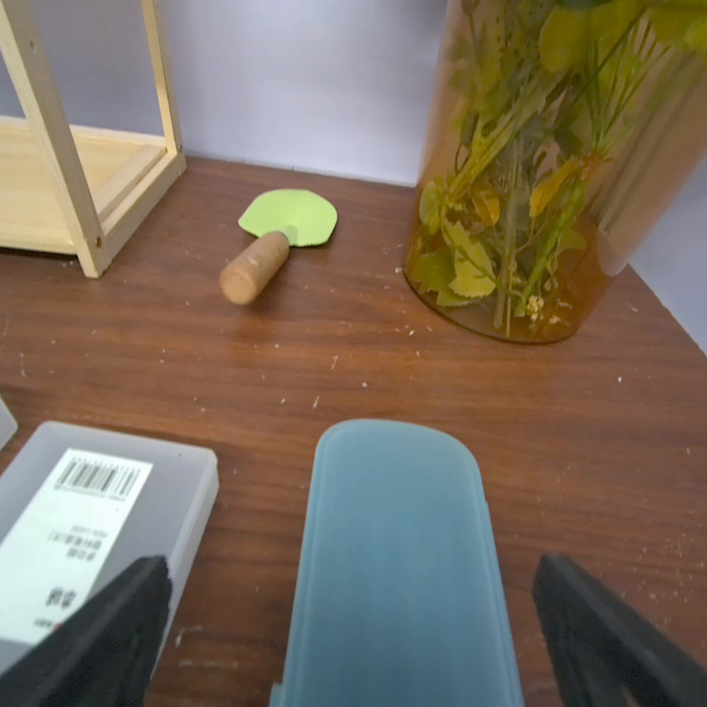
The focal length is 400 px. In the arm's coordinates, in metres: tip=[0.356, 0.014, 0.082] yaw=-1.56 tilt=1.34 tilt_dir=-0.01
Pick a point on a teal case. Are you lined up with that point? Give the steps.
Teal case: at (399, 614)
Where the gripper would land if it went straight down: (326, 648)
Gap right in the image ≈ 0.025 m
Gap up in the image ≈ 0.011 m
Image right, in the arm's axes = (cos(yaw), sin(yaw)) = (cos(-1.56), sin(-1.56)) = (0.011, -1.000)
Image up, in the arm's axes = (-sin(yaw), cos(yaw)) = (1.000, 0.011)
Move = gap right · image right + gap up · image up = 0.025 · (0.011, -1.000) + 0.011 · (1.000, 0.011) = (0.011, -0.025) m
Goal = tip + move = (0.356, 0.014) + (0.011, -0.025) = (0.367, -0.011) m
Distance to move = √(0.011² + (-0.025)²) = 0.027 m
Lined up (within 0.02 m)? 0.027 ≥ 0.02, so no
